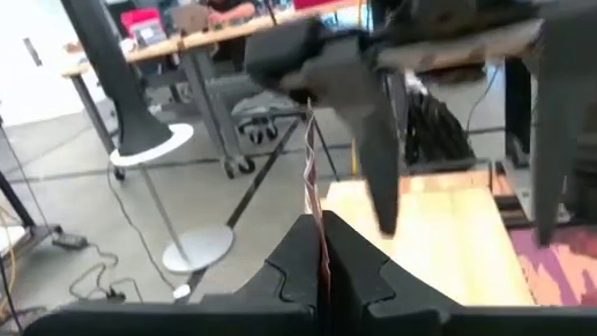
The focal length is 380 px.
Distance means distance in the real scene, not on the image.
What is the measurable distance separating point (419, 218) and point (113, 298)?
1831 millimetres

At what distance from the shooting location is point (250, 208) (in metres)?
2.289

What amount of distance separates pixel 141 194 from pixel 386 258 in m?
2.992

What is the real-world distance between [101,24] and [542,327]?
68.12 inches

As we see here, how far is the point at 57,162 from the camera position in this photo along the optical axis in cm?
384.2

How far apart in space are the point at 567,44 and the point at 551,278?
17.05 inches

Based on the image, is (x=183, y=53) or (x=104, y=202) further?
(x=104, y=202)

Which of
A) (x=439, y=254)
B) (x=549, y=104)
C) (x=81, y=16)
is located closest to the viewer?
(x=549, y=104)

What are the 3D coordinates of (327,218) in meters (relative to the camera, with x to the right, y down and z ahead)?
(0.008, 0.014, 0.102)

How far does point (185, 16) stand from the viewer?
8.214 feet

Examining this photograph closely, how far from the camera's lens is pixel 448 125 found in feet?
6.680

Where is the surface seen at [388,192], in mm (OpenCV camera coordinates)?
(36, 10, 153)

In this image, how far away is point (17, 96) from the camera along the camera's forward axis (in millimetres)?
4664

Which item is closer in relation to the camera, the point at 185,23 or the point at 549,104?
the point at 549,104

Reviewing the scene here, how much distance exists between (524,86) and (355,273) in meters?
1.378

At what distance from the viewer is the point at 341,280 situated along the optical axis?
76mm

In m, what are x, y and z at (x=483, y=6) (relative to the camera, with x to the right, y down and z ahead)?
(0.070, -0.061, 0.143)

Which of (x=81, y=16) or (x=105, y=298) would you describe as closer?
(x=81, y=16)

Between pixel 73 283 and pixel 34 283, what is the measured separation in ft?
0.987

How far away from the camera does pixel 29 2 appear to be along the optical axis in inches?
175.43

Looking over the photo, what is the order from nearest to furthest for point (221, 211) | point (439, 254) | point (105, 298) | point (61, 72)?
1. point (439, 254)
2. point (105, 298)
3. point (221, 211)
4. point (61, 72)

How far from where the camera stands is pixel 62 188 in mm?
3275

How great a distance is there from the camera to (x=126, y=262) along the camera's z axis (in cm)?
205.3
